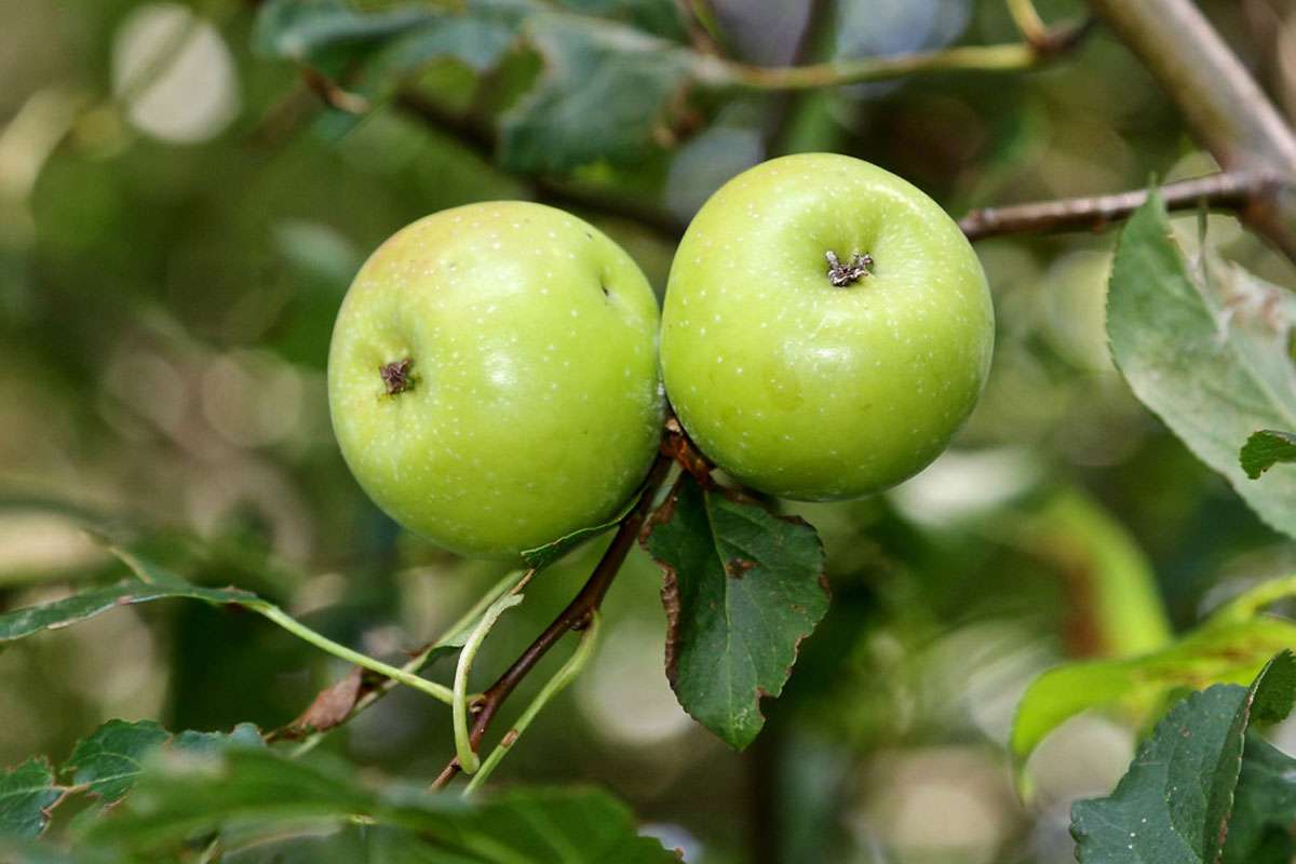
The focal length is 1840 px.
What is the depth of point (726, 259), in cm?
32.9
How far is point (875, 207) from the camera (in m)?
0.34
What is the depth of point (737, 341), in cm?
32.3
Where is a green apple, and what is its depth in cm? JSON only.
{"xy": [497, 377], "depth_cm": 33.0}
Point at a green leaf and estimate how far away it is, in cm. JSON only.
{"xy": [732, 604], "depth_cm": 34.1}
